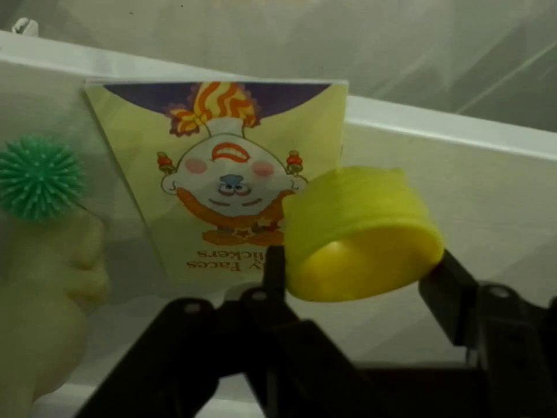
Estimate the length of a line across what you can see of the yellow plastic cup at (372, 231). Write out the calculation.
Physical size ~ 4.9 cm
Edges: (284, 238), (436, 227)
Apparent size = sqrt((436 - 284)**2 + (238 - 227)**2) = 152 px
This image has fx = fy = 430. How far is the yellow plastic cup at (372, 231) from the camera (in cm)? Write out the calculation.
Distance from the camera = focal length * physical size / apparent size = 430 * 4.9 / 152 = 13.9 cm
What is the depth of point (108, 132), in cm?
17.9
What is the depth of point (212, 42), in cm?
45.8
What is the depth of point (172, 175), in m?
0.20
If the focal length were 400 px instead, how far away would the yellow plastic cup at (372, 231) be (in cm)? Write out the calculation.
Distance from the camera = focal length * physical size / apparent size = 400 * 4.9 / 152 = 12.9 cm
